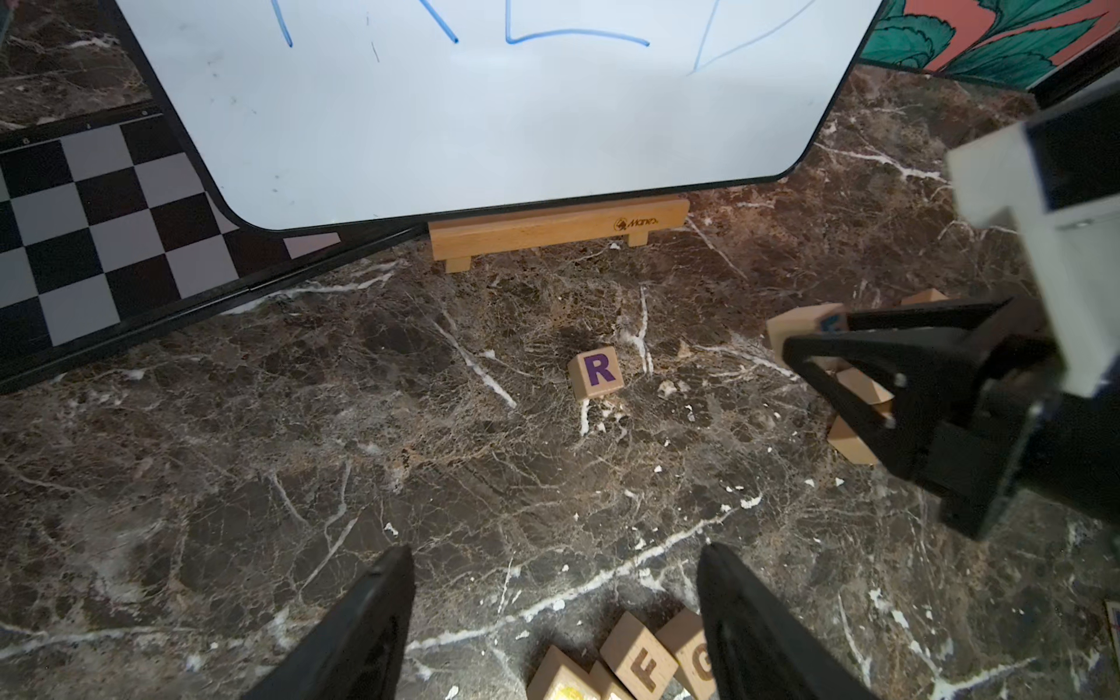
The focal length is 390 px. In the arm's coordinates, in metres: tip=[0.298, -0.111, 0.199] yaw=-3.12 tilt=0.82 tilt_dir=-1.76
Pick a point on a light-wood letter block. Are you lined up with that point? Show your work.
Light-wood letter block: pixel (643, 664)
Going straight down, the gripper lands at: (491, 512)
Error right in the picture ≈ 0.091 m
Error up in the picture ≈ -0.079 m
Picture right, in the arm's axes = (cos(yaw), sin(yaw)) = (cos(-3.12), sin(-3.12)) = (-1.000, -0.022)
Picture up, in the arm's axes = (-sin(yaw), cos(yaw)) = (0.022, -1.000)
Move = error right × picture right + error up × picture up = 0.091 × (-1.000, -0.022) + (-0.079) × (0.022, -1.000) = (-0.093, 0.077) m
Target = tip + move = (0.298, -0.111) + (-0.093, 0.077) = (0.205, -0.034) m
Length of the move = √((-0.093)² + 0.077²) = 0.121 m
Lined up (within 0.02 m)? 0.121 ≥ 0.02, so no
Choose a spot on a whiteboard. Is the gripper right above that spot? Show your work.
Whiteboard: pixel (356, 110)
Going straight down, the gripper lands at: (491, 512)
Error right in the picture ≈ -0.087 m
Error up in the picture ≈ 0.190 m
Picture right, in the arm's axes = (cos(yaw), sin(yaw)) = (cos(-3.12), sin(-3.12)) = (-1.000, -0.022)
Picture up, in the arm's axes = (-sin(yaw), cos(yaw)) = (0.022, -1.000)
Move = error right × picture right + error up × picture up = -0.087 × (-1.000, -0.022) + 0.190 × (0.022, -1.000) = (0.091, -0.188) m
Target = tip + move = (0.298, -0.111) + (0.091, -0.188) = (0.389, -0.299) m
Length of the move = √(0.091² + (-0.188)²) = 0.209 m
Lined up (within 0.02 m)? 0.209 ≥ 0.02, so no
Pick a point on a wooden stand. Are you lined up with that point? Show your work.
Wooden stand: pixel (464, 239)
Going straight down, the gripper lands at: (491, 512)
Error right in the picture ≈ -0.029 m
Error up in the picture ≈ 0.157 m
Picture right, in the arm's axes = (cos(yaw), sin(yaw)) = (cos(-3.12), sin(-3.12)) = (-1.000, -0.022)
Picture up, in the arm's axes = (-sin(yaw), cos(yaw)) = (0.022, -1.000)
Move = error right × picture right + error up × picture up = -0.029 × (-1.000, -0.022) + 0.157 × (0.022, -1.000) = (0.032, -0.156) m
Target = tip + move = (0.298, -0.111) + (0.032, -0.156) = (0.330, -0.267) m
Length of the move = √(0.032² + (-0.156)²) = 0.159 m
Lined up (within 0.02 m)? 0.159 ≥ 0.02, so no
